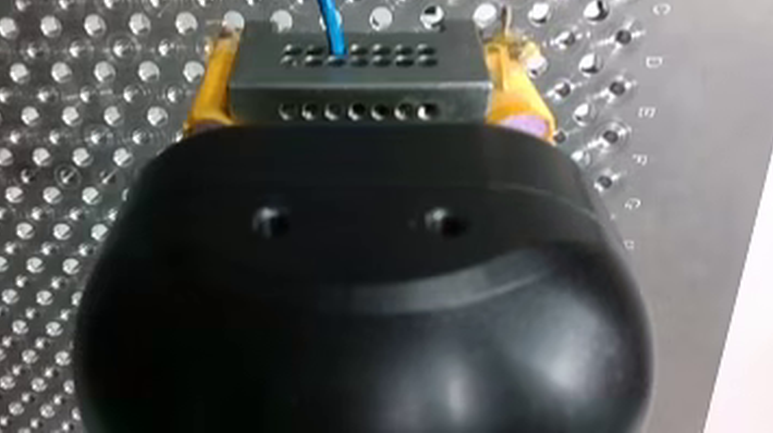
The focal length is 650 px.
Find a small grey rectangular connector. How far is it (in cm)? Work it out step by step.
Location: (410, 77)
Edges: (234, 72), (486, 72)
Size in the image = 486 − 234 = 252 px
Actual size ≈ 4.7 cm
Depth = focal length × actual size / size in the image = 650 × 4.7 / 252 = 12.1 cm
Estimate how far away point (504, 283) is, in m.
0.07
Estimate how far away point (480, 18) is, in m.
0.25
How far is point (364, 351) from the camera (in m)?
0.07
